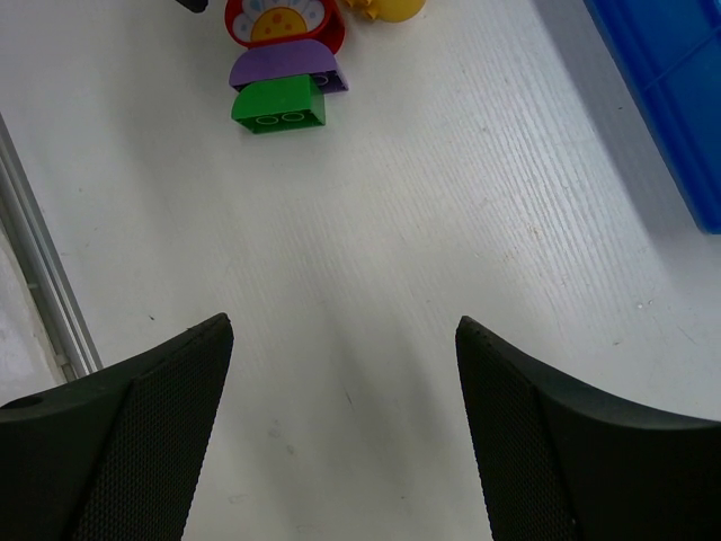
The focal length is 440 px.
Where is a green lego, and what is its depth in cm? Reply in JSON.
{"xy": [284, 104], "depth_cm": 24.6}
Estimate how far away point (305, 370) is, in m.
0.281
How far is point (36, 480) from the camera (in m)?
0.062
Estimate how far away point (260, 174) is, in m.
0.283
